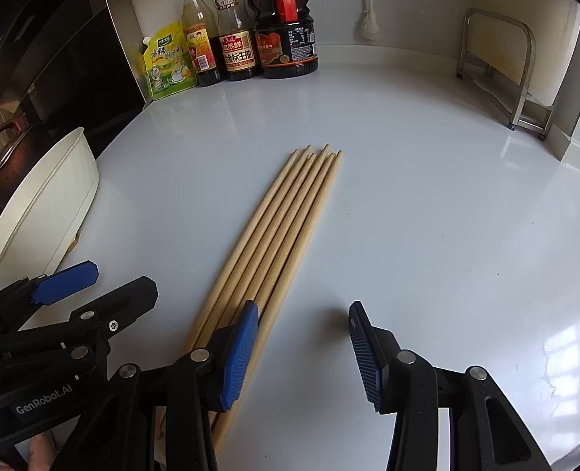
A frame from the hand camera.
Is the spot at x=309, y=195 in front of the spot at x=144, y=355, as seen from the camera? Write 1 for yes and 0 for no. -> 0
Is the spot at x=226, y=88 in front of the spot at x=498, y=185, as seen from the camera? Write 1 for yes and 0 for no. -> 0
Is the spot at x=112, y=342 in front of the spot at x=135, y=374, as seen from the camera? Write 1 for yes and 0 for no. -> 0
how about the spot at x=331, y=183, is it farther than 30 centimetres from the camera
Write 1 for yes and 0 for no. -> 0
